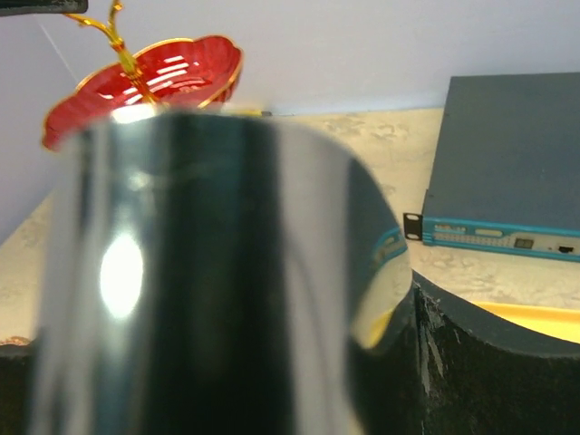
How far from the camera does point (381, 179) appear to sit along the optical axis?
521 mm

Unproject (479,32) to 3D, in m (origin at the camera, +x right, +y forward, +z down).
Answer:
(0.263, 0.539, -0.256)

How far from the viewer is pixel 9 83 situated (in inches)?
27.06

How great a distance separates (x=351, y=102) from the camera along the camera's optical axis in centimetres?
67.3

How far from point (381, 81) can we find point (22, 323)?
2.022 ft

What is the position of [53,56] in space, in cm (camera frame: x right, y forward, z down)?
(-45.3, 76.2, -30.9)

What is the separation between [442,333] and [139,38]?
2.534 feet

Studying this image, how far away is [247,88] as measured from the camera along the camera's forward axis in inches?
28.04

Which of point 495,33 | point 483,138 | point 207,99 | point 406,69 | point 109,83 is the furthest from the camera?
point 406,69

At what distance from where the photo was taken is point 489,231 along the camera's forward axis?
0.382 meters

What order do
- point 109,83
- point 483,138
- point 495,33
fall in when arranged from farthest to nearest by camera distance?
point 495,33 > point 483,138 > point 109,83

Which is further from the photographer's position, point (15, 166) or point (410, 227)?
point (15, 166)

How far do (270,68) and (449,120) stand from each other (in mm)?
321

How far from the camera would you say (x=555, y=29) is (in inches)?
20.00

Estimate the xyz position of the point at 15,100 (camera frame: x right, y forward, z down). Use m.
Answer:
(-0.482, 0.699, -0.206)

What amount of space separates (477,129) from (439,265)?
0.187 m

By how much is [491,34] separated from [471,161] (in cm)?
22.3

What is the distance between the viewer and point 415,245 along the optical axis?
434 mm

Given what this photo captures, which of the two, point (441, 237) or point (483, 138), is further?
point (483, 138)

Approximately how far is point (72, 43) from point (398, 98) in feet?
2.013

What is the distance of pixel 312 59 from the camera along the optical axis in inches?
25.28

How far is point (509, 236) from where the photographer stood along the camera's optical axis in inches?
14.86

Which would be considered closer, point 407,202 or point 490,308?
point 490,308
